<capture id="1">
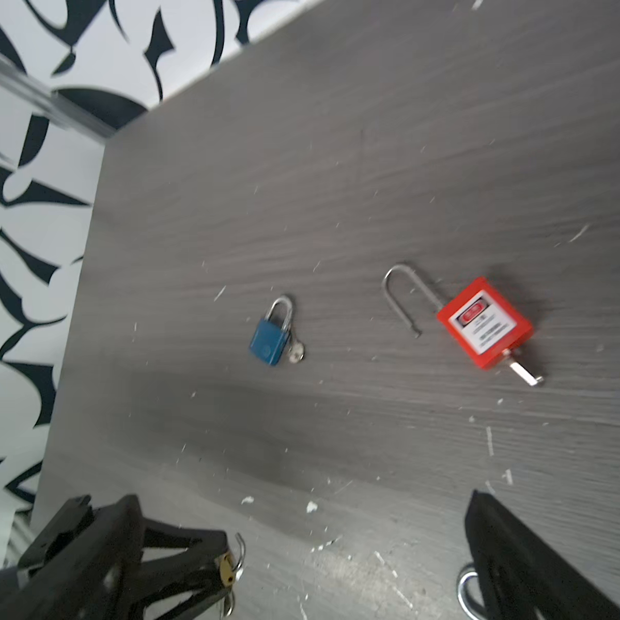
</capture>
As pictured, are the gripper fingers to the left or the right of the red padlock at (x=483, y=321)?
left
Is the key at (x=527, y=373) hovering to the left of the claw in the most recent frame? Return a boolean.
false
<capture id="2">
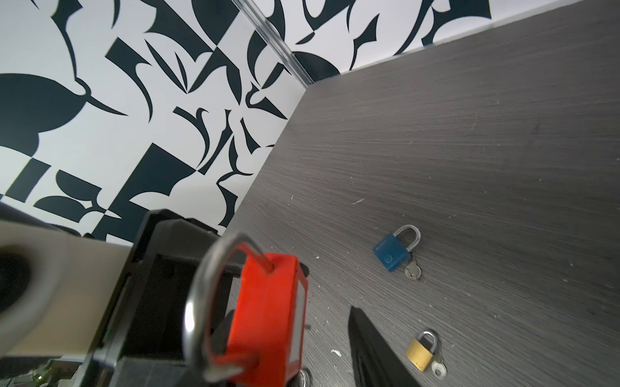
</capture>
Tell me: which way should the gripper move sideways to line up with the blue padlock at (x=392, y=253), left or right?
right
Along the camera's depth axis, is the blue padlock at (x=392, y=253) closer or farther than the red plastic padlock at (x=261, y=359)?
farther
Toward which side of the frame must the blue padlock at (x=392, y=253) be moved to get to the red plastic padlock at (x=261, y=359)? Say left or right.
left
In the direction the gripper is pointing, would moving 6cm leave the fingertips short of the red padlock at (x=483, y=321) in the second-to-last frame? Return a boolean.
true
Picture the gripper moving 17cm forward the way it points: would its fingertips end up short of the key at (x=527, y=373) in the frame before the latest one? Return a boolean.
false
